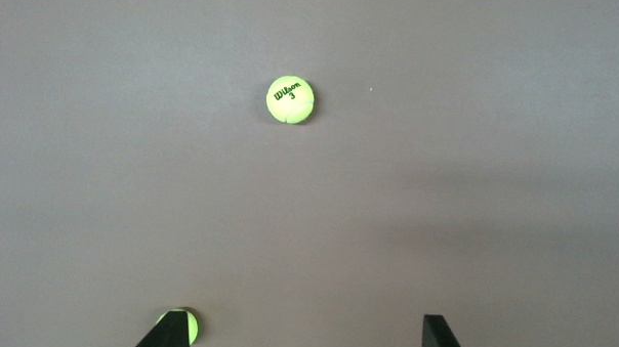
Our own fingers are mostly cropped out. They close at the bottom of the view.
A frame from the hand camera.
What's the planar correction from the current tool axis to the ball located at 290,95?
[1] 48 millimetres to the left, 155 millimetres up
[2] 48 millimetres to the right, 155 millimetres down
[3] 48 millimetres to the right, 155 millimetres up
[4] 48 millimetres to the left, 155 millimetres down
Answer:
[1] 48 millimetres to the left, 155 millimetres up
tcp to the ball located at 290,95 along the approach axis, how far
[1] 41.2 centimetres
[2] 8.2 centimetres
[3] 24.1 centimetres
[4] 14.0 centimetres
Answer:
[1] 41.2 centimetres
